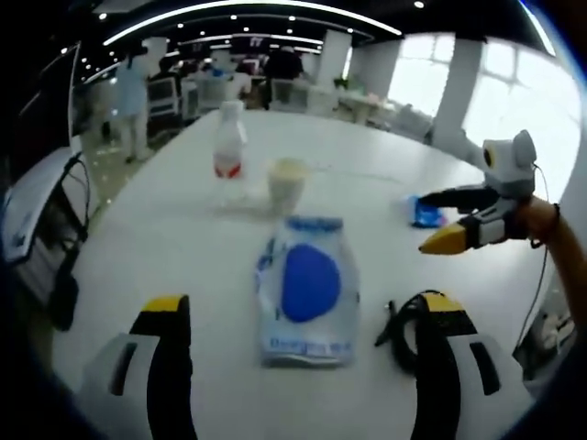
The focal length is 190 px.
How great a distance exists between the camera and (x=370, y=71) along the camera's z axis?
3.85 metres

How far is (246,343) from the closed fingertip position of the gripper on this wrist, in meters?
0.11

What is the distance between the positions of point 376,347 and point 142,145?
2.62 m

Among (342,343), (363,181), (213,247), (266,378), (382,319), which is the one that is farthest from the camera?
(363,181)

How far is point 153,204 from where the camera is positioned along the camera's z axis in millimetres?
293

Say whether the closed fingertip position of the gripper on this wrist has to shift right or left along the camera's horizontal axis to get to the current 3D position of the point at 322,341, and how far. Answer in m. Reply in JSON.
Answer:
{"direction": "right", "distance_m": 0.025}

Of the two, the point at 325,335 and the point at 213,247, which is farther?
the point at 213,247

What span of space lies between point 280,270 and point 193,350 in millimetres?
149

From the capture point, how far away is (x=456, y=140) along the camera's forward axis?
1139mm

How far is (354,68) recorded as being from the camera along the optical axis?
166.25 inches

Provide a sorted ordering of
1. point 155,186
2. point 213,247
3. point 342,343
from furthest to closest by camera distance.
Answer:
point 155,186
point 213,247
point 342,343

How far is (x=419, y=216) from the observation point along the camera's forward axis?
0.37m

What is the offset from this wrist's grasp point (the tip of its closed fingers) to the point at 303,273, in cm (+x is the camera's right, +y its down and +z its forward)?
(0.5, 2.4, 11.4)

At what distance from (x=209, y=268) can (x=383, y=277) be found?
247 mm

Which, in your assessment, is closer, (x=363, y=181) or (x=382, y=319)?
(x=382, y=319)

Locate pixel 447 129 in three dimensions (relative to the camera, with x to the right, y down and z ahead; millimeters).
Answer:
(1134, -663, 1091)

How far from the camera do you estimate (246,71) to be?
2.24 meters

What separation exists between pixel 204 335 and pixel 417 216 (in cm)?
43.3

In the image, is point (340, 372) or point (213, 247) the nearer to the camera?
point (340, 372)

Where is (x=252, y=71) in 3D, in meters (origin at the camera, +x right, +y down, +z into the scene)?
(-0.736, -2.157, 2.293)

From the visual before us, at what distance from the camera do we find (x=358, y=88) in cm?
281.9

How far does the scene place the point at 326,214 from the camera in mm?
349

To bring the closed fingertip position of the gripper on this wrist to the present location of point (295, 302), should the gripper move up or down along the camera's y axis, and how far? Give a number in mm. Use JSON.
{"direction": "down", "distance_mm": 49}

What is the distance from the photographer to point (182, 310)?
0.254 ft

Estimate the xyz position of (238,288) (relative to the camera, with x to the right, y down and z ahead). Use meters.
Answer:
(-0.077, 0.090, 0.218)

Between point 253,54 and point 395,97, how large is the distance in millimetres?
2893

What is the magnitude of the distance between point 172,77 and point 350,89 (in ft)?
9.26
